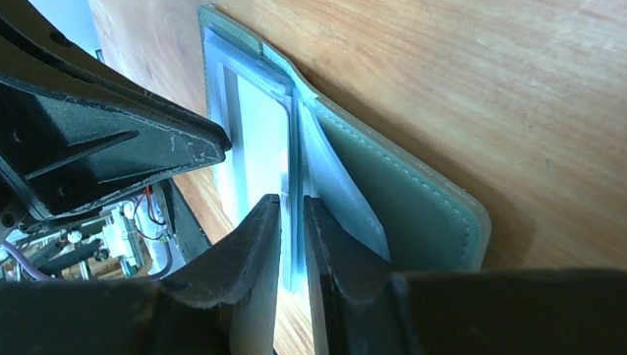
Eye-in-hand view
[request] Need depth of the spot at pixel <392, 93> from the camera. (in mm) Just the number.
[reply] 102
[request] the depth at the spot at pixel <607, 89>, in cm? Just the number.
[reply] 6.2
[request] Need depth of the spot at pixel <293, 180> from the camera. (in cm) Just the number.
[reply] 14.6
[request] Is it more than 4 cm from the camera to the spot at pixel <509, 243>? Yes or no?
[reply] yes
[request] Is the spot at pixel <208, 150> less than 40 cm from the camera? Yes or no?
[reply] yes
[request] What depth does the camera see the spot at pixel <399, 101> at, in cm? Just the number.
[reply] 10.0
